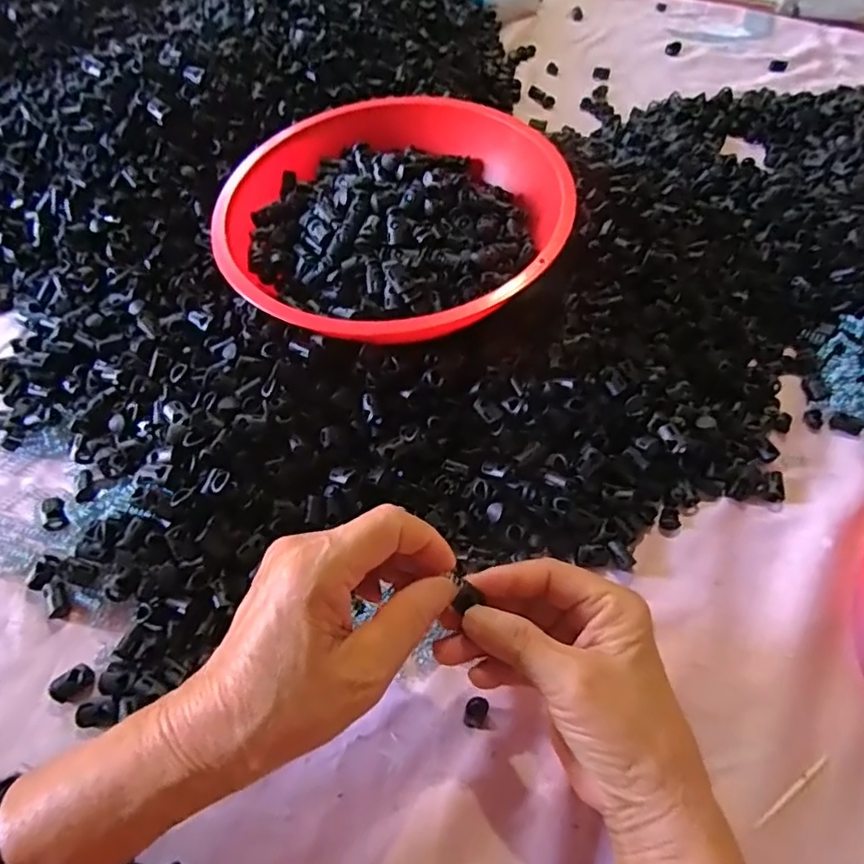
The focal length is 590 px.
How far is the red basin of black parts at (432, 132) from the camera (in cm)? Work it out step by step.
Opposite edges: (211, 216), (576, 216)
Actual size ≈ 27.0 cm
Size in the image = 576 - 211 = 365 px
Depth = focal length · actual size / size in the image = 590 · 27.0 / 365 = 43.6 cm
